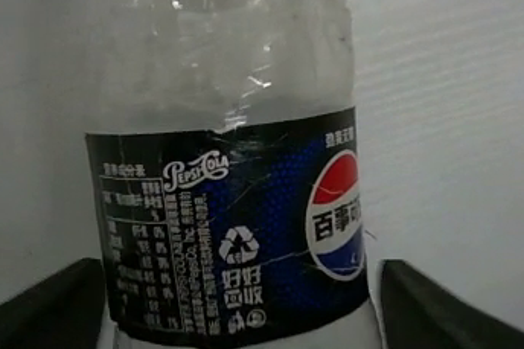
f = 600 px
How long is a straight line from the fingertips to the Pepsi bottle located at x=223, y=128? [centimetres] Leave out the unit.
6
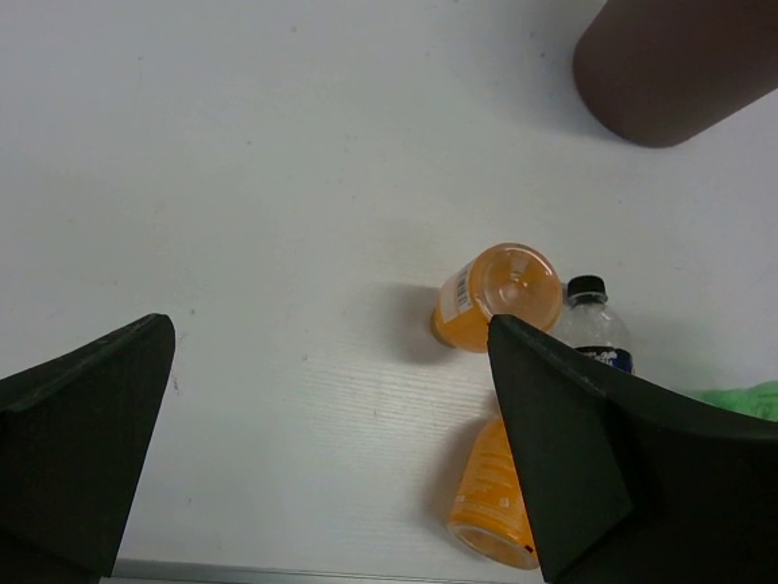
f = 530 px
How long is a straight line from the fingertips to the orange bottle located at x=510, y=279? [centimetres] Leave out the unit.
21
